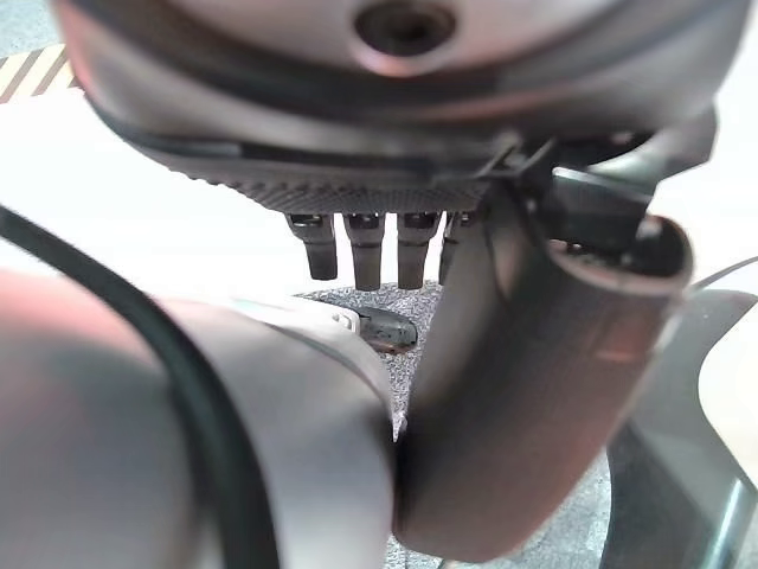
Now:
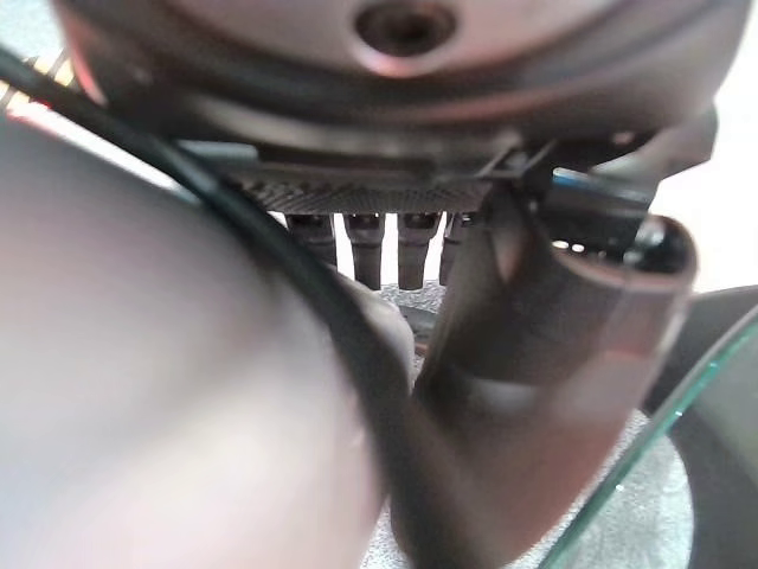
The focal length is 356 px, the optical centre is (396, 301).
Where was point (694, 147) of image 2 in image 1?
on the gripper
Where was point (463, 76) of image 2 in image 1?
on the gripper
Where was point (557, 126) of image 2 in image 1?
on the gripper
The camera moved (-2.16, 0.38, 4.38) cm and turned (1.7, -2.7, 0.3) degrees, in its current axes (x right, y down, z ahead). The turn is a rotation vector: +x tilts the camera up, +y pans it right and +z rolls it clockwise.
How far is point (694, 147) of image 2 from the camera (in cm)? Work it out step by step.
Match in image 1: it moves with the camera, so can't triangulate
Depth by eye: about 5.5 cm
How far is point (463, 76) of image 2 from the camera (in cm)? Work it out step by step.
Match in image 1: it moves with the camera, so can't triangulate
Depth by eye: about 5.0 cm
